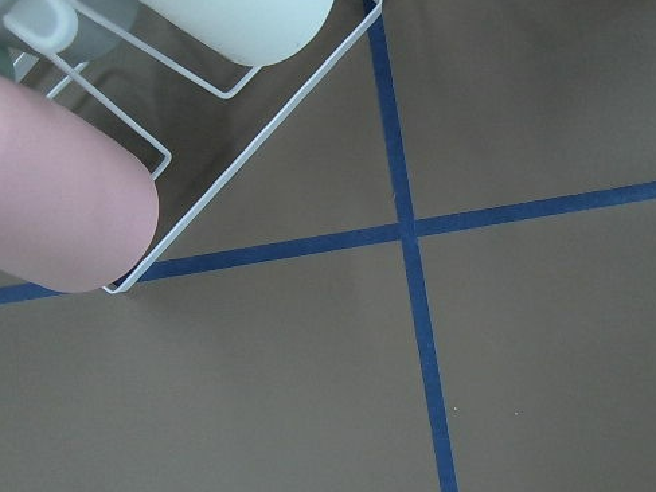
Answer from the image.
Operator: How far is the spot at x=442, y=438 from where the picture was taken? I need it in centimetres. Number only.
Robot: 35.6
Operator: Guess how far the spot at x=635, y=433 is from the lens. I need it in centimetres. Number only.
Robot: 34.7
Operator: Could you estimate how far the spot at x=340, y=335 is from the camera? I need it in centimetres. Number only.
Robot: 36.0
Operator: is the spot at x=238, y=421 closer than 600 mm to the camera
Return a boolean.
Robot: True
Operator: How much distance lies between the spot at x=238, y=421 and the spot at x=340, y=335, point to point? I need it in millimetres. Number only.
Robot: 78
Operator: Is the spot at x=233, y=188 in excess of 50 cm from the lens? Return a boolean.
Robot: False
